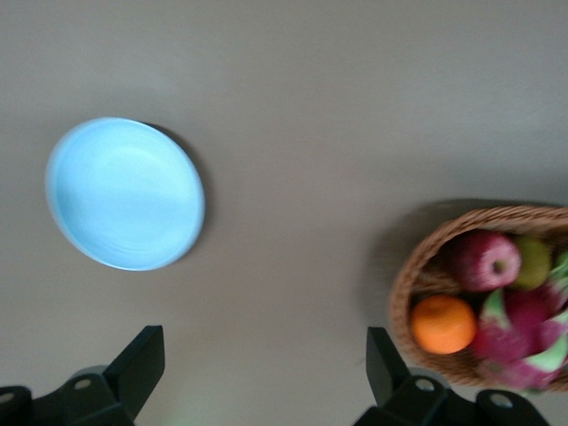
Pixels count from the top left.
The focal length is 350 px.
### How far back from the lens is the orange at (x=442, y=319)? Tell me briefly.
The camera depth at the orange at (x=442, y=319) is 0.414 meters.

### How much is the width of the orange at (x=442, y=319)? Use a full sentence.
The physical width of the orange at (x=442, y=319) comes out to 0.077 meters.

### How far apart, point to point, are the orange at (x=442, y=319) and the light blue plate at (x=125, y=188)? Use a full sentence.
The orange at (x=442, y=319) and the light blue plate at (x=125, y=188) are 0.434 meters apart.

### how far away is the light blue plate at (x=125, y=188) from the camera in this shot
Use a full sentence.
The distance from the camera to the light blue plate at (x=125, y=188) is 0.452 meters.

